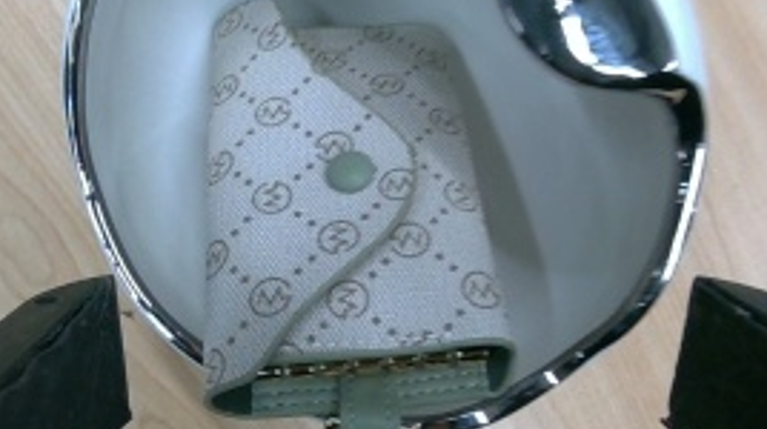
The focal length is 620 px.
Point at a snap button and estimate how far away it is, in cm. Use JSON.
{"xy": [347, 170], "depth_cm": 13.4}
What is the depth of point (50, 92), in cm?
19.5
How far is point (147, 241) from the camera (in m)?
0.141
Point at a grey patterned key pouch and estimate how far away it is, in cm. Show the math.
Pixel: (356, 338)
Edges: (208, 278), (497, 283)
Apparent size = √((497 − 208)² + (283 − 278)²) = 289 px
Actual size ≈ 5.9 cm
Distance = focal length × actual size / apparent size = 620 × 5.9 / 289 = 12.7 cm
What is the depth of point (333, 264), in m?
0.123
